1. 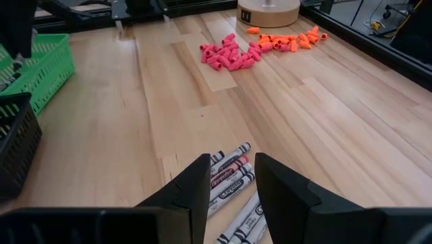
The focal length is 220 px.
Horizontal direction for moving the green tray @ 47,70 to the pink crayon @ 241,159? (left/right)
right

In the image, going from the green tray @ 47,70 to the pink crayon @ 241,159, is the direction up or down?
down

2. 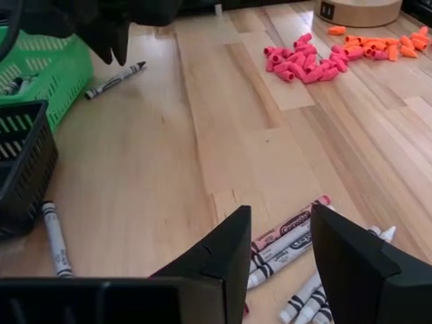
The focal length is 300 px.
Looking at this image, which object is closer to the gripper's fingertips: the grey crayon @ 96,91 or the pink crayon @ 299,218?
the pink crayon

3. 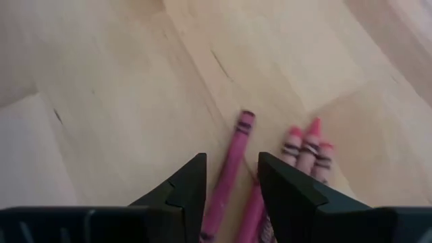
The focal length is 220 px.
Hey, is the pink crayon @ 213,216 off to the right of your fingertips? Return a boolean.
false

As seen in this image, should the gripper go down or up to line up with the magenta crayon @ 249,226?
down

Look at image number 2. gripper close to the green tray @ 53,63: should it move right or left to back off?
right

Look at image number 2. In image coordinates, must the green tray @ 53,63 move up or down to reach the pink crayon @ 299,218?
down

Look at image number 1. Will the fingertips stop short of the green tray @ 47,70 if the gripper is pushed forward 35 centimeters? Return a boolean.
false

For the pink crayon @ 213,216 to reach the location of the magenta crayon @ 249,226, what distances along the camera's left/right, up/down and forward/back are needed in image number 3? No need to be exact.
right: 2 centimeters, down: 0 centimeters and back: 0 centimeters

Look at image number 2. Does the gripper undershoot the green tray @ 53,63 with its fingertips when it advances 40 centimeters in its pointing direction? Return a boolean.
false

